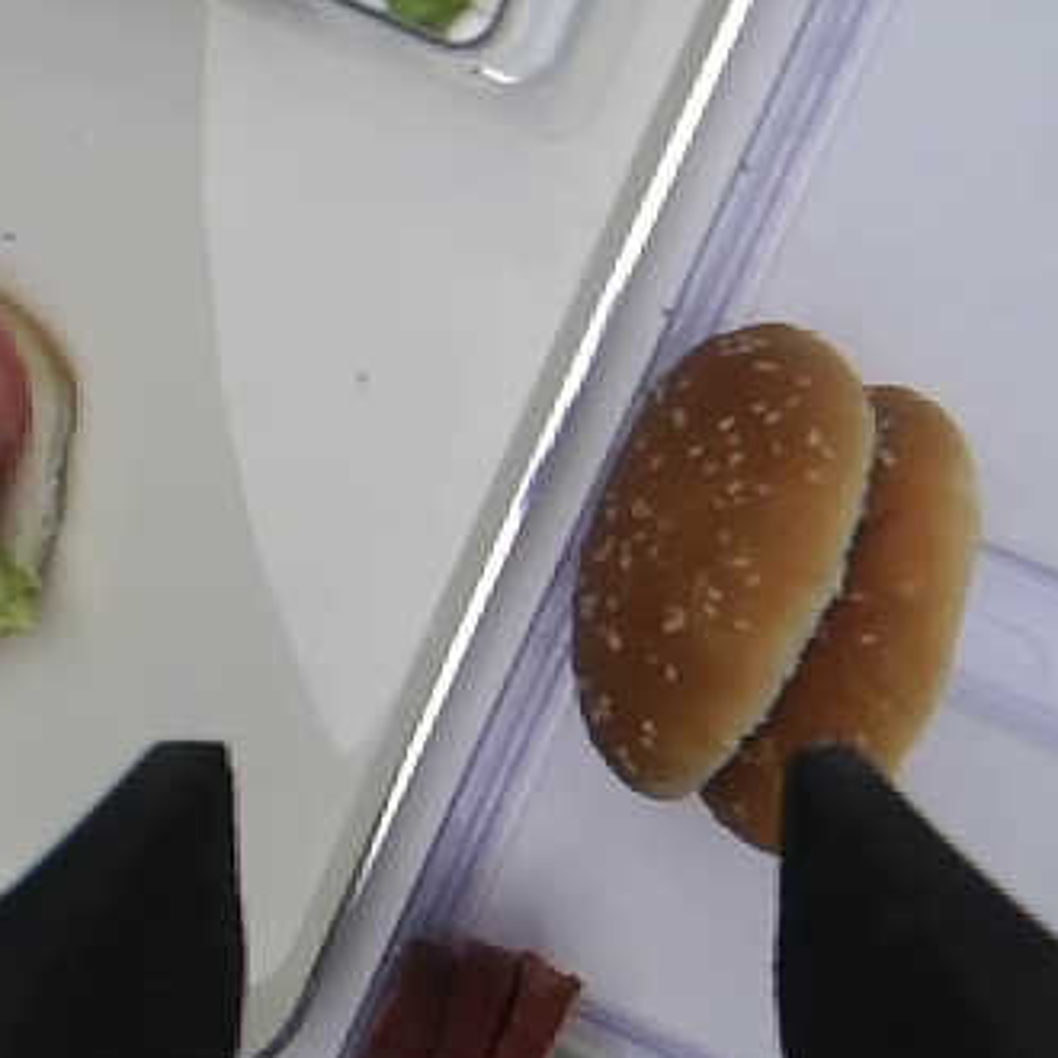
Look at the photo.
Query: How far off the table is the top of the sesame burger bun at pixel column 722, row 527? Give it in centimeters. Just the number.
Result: 9.4
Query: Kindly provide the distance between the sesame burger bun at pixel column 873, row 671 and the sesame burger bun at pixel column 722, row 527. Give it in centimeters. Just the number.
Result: 3.6
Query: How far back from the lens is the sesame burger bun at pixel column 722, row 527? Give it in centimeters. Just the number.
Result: 25.5
